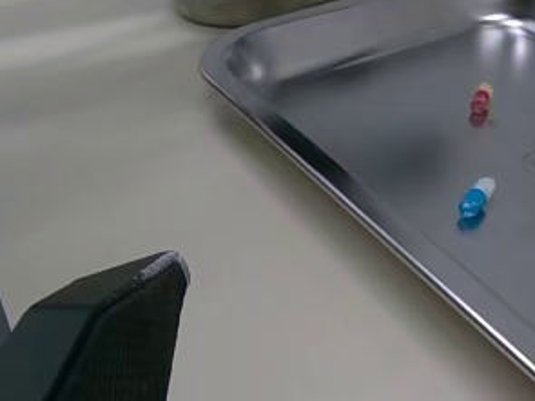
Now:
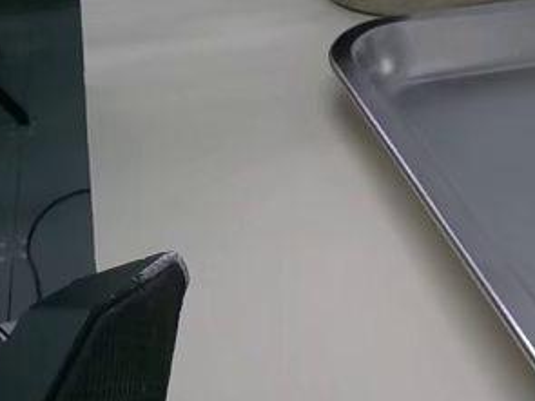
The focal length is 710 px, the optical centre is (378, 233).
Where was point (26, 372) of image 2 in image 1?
on the gripper
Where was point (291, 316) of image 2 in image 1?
[218, 318]
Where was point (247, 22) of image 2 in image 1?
[106, 53]
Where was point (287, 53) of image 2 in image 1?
[154, 76]
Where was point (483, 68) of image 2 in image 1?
[349, 60]
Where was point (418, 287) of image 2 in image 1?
[333, 268]
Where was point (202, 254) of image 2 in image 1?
hidden
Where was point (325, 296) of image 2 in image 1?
[247, 293]
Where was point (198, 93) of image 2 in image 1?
[72, 128]
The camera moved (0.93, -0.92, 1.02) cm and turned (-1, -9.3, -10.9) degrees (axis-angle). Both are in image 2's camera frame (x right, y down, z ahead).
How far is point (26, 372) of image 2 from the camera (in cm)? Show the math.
Match in image 1: it moves with the camera, so can't triangulate
Depth ≈ 6.4 cm
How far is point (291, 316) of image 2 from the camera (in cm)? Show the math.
Match in image 1: (218, 318)
Lens distortion: small
Without the rotation = (218, 318) rotated by (1, 9.3, 10.9) degrees = (324, 283)
Shift in x = 324 − 291 = 33 px
Pixels from centre = 324 − 378 = -54 px
Depth = (focal length × move right − pixels from centre × move ahead) ÷ shift = (710 × 0.93 − (-54) × 1.02) ÷ 33 = (660.3 − (-55.08)) ÷ 33 = 715.38 ÷ 33 = 21.7 cm
